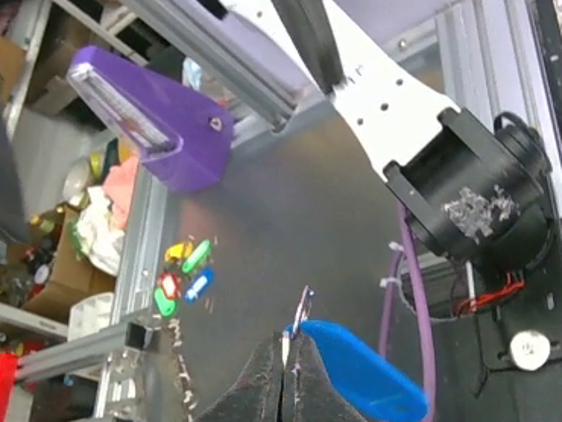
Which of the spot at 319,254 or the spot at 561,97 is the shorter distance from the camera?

The spot at 561,97

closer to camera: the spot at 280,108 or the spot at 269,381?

The spot at 269,381

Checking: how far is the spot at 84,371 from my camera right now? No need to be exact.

Approximately 798 millimetres

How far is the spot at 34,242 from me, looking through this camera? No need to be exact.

Approximately 2130 millimetres

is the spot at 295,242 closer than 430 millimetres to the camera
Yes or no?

No

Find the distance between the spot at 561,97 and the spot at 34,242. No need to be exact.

Approximately 1975 millimetres

